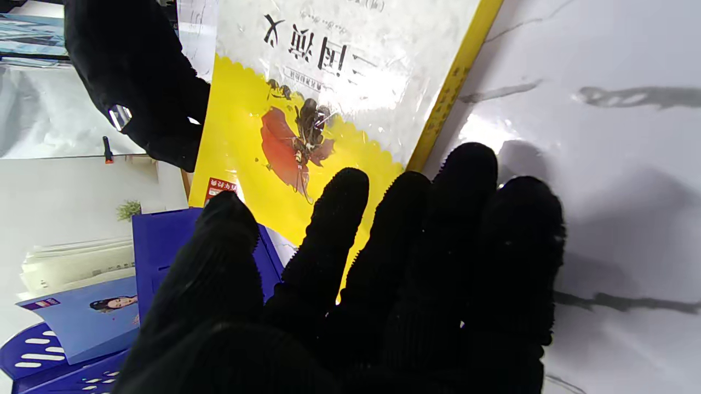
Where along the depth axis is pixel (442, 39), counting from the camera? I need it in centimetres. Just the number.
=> 10.1
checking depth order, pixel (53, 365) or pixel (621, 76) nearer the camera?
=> pixel (621, 76)
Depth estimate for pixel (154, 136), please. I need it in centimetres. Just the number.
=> 21.8
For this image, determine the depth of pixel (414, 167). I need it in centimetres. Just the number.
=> 12.7
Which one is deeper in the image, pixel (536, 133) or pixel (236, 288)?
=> pixel (536, 133)
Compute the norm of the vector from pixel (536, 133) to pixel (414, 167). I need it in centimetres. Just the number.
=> 4.7
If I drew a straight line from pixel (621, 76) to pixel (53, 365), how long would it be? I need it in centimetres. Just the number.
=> 62.3
